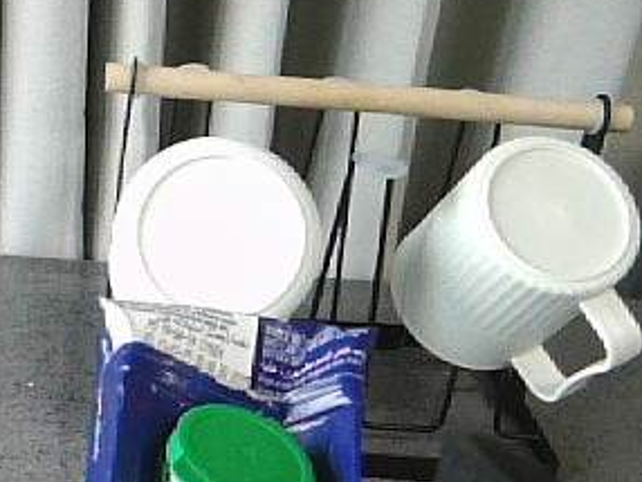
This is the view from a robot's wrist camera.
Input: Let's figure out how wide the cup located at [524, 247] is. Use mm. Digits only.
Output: 99
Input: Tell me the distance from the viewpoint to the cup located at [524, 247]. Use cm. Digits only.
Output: 45.4
